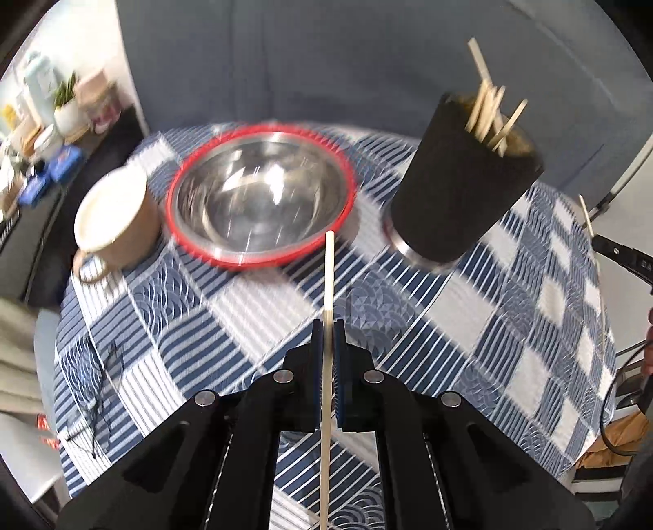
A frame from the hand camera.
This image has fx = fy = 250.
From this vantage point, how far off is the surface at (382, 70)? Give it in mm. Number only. 264
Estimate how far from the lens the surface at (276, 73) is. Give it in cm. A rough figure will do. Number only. 27
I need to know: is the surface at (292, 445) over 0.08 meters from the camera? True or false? true
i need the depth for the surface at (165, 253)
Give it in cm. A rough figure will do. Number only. 23
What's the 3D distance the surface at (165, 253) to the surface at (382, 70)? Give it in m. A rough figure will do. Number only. 0.36
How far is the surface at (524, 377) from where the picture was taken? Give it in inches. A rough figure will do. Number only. 9
